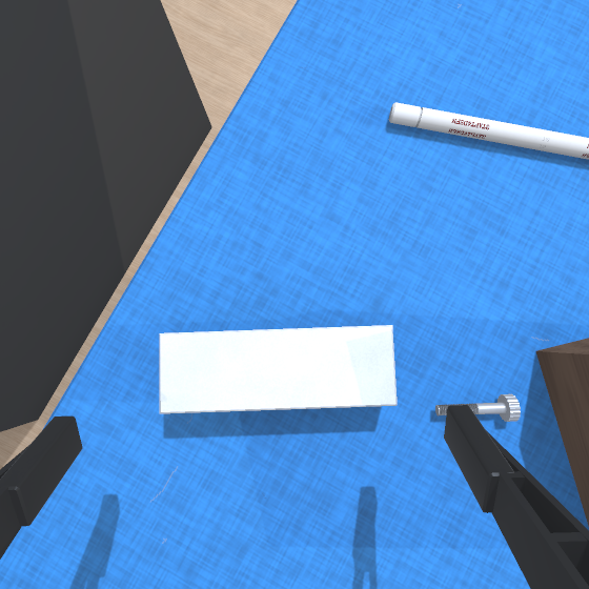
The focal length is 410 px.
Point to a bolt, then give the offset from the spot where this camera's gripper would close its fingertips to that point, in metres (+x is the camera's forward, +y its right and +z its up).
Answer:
[501, 407], offset (0.063, 0.102, -0.012)

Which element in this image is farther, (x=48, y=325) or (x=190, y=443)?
(x=48, y=325)

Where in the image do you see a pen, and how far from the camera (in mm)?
[489, 130], 197 mm

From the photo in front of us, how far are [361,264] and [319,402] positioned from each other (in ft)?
0.231

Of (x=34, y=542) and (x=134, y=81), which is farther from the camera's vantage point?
(x=134, y=81)

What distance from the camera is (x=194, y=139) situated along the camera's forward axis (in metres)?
0.940

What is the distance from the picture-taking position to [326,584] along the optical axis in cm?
18.5

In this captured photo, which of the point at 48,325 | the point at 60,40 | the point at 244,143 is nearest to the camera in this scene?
the point at 244,143

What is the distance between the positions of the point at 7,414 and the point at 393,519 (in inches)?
34.49

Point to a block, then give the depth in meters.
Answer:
[277,369], 0.169 meters

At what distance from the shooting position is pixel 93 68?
565mm

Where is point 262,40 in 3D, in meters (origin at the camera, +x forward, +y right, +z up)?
(1.016, -0.080, 0.631)

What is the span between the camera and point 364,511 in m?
0.188

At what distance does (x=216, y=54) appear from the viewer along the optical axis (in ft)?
3.325

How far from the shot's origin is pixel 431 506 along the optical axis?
188mm

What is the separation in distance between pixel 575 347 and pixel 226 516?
0.571 ft

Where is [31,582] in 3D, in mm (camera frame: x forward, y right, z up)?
(186, -120, -131)

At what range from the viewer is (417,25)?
21.2 cm

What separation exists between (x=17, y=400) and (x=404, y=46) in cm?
91.4

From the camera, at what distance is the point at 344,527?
0.188 m
